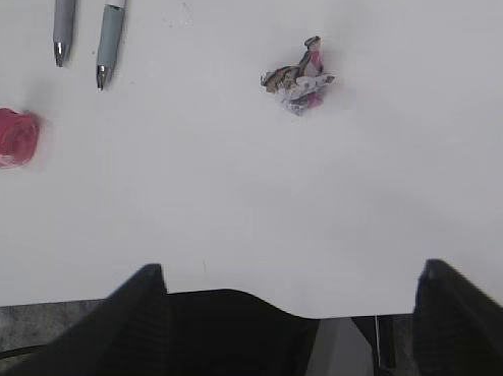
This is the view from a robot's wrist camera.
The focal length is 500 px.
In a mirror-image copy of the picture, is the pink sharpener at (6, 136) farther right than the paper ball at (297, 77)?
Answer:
yes
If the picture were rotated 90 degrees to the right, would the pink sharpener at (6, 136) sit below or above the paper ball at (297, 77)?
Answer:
above
